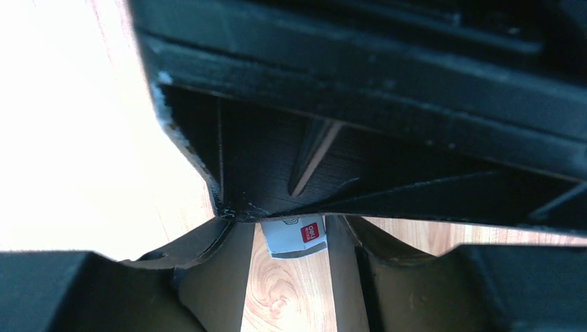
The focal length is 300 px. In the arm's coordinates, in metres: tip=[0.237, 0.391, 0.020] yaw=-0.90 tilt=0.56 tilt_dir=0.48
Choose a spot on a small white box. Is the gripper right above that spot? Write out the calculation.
Small white box: pixel (294, 234)
Where the gripper would land: (278, 197)
Offset right in the picture ≈ 0.006 m
Offset up in the picture ≈ -0.010 m
Picture right, in the arm's axes = (cos(yaw), sin(yaw)) = (cos(-0.90), sin(-0.90)) = (0.622, -0.783)
Picture up, in the arm's axes = (-sin(yaw), cos(yaw)) = (0.783, 0.622)
Move = offset right × picture right + offset up × picture up = 0.006 × (0.622, -0.783) + (-0.010) × (0.783, 0.622) = (-0.004, -0.011) m
Target = tip + move = (0.237, 0.391) + (-0.004, -0.011) = (0.233, 0.380) m
Length of the move = √((-0.004)² + (-0.011)²) = 0.012 m
Lined up (within 0.02 m)? 0.012 < 0.02, so yes
